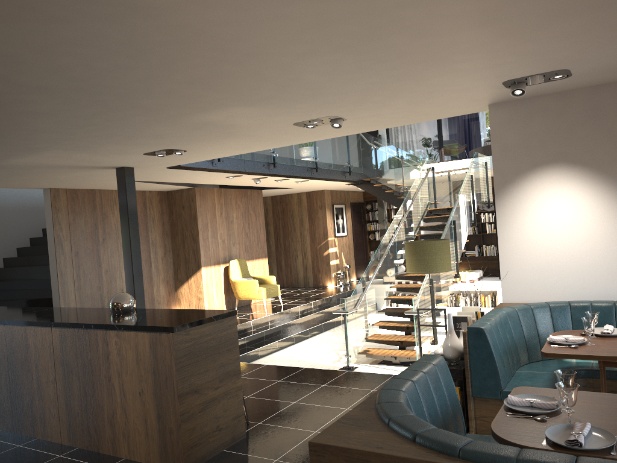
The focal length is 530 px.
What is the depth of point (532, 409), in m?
2.64
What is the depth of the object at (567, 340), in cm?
391.8
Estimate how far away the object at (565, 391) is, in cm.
259.1
